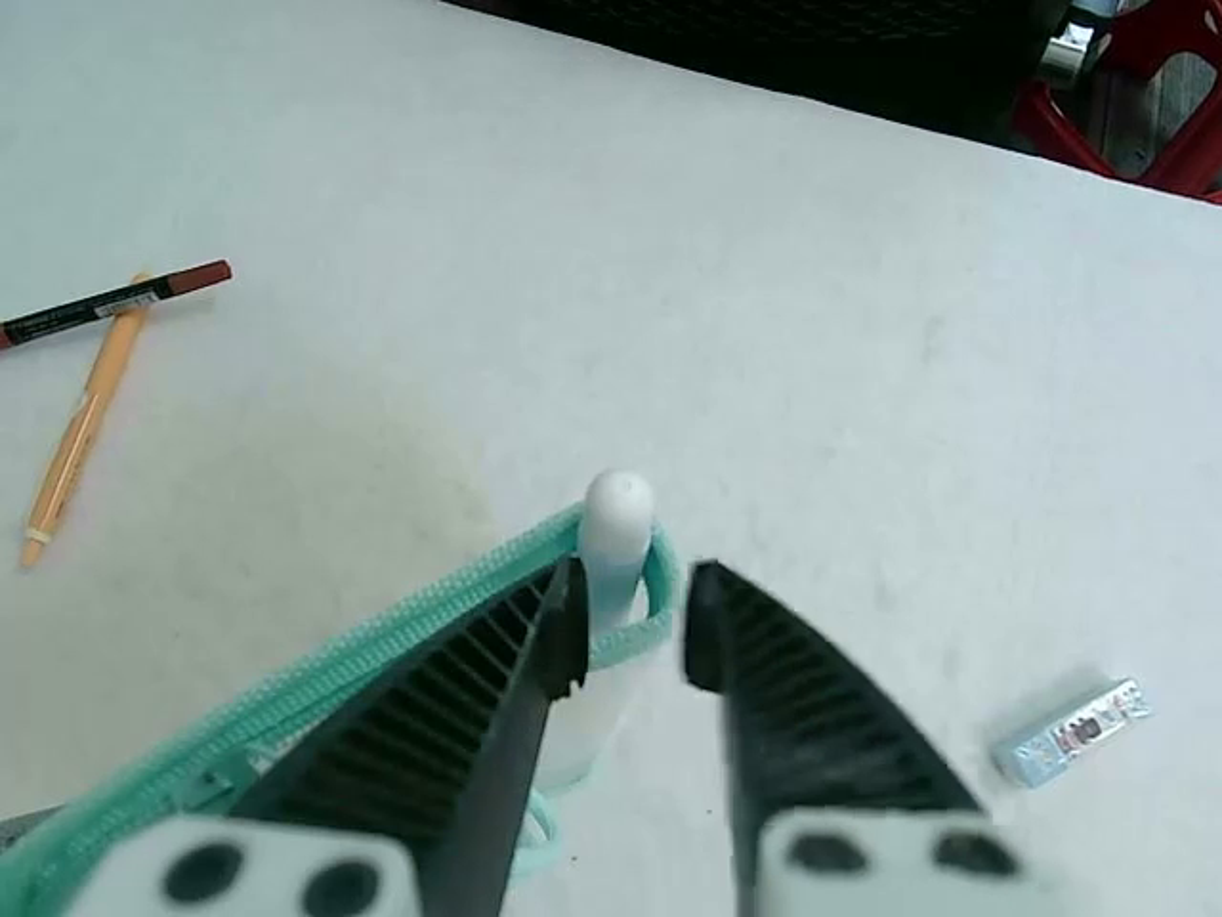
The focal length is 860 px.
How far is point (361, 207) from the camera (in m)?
0.420
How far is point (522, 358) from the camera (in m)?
0.395
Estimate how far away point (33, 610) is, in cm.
34.4
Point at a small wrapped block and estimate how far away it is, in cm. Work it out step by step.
Pixel: (1079, 730)
Edges: (1002, 772), (1142, 697)
Span in pixels = √((1142 - 1002)² + (772 - 697)²) = 159 px
Physical span ≈ 6.7 cm
Depth = focal length · physical span / span in pixels = 860 · 6.7 / 159 = 36.2 cm
